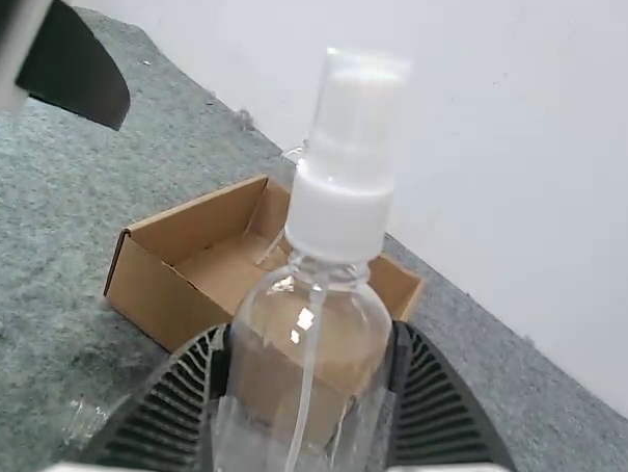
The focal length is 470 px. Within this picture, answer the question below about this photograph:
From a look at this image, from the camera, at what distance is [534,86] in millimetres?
396

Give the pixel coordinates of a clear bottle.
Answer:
(308, 348)

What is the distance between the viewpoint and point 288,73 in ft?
1.678

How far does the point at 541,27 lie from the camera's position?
383 mm

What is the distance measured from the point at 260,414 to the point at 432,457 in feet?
0.162

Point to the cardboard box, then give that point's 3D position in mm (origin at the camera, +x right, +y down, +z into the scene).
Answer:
(182, 262), at (-89, 18, 315)

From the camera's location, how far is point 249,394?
0.119 m

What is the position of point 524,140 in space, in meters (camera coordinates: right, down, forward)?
(0.181, -0.082, 0.409)

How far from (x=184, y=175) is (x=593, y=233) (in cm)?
34.9

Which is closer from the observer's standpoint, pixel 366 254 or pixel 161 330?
pixel 366 254

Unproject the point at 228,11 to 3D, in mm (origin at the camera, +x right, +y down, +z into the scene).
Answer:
(-97, -254, 536)

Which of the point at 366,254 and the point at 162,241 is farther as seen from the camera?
the point at 162,241

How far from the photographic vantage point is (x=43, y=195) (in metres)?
0.317

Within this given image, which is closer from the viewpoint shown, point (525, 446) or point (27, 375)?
point (27, 375)

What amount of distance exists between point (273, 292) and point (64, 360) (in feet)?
0.548

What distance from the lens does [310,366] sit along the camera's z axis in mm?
112

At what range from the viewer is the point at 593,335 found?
414 millimetres

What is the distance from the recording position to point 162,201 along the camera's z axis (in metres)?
0.363

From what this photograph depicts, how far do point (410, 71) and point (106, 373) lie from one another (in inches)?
14.38
